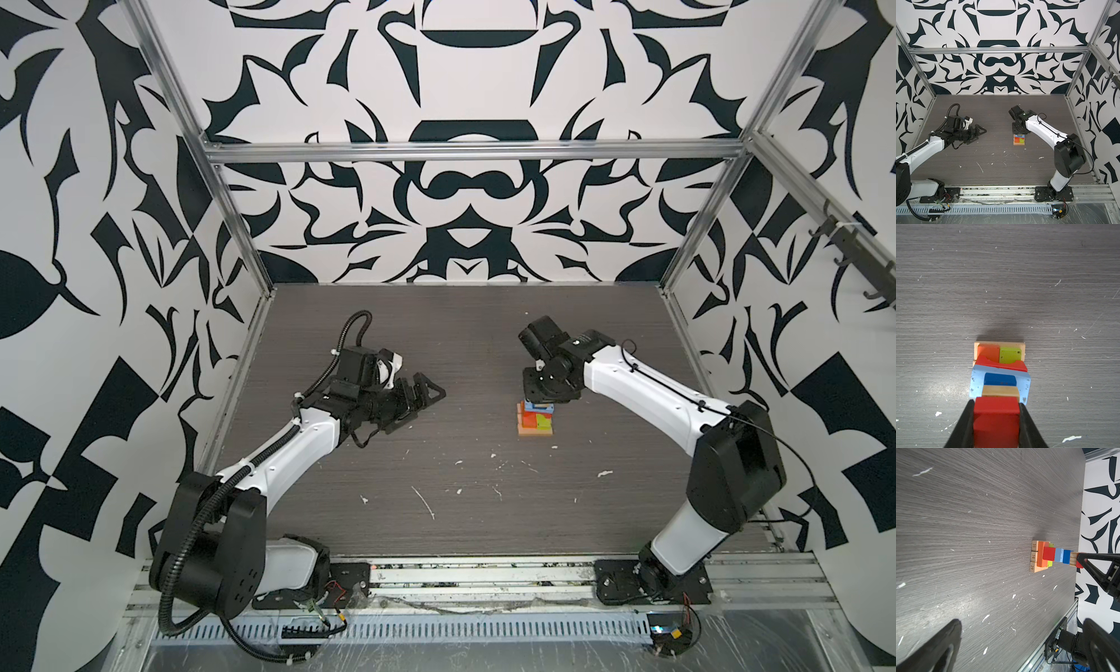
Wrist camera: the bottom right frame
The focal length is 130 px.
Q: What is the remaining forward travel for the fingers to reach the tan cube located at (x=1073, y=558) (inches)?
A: About 6.9 inches, forward only.
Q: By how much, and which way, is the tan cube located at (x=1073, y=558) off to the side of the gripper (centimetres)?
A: Roughly 11.8 centimetres right for the tan cube located at (x=1073, y=558).
